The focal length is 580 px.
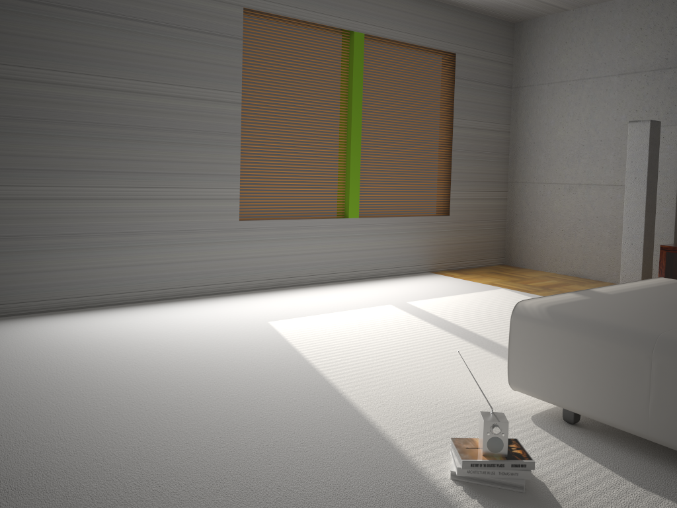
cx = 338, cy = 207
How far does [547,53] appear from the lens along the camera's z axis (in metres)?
7.17

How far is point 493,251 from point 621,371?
5250 mm

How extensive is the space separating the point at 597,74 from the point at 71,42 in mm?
5457

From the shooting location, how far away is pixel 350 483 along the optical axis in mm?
2099

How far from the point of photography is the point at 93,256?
463 centimetres

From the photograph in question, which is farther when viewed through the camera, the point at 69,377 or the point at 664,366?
the point at 69,377

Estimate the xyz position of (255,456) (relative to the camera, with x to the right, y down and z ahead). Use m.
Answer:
(-0.32, 0.97, 2.29)

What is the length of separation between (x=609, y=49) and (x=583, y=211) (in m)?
1.84

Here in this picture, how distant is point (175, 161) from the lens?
4.98 metres

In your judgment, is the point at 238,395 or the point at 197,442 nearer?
the point at 197,442

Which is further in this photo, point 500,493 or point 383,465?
point 383,465

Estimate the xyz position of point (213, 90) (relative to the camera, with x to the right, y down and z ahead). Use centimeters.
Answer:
(-110, -103, 515)

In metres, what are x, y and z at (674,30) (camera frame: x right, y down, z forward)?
(3.44, -1.81, 5.98)

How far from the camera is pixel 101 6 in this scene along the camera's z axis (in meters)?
4.56

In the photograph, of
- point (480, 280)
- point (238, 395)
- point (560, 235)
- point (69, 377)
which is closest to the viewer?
point (238, 395)

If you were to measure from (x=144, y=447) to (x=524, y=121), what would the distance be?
6.34 m

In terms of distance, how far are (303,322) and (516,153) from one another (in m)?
4.35

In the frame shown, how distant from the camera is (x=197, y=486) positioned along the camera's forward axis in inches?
80.8

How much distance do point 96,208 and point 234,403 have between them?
2491mm

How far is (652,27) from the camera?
6.16 meters

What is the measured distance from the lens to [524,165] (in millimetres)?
7445

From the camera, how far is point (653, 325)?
2441 mm

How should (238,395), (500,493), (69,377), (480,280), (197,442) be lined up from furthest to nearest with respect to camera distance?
(480,280) > (69,377) > (238,395) > (197,442) > (500,493)
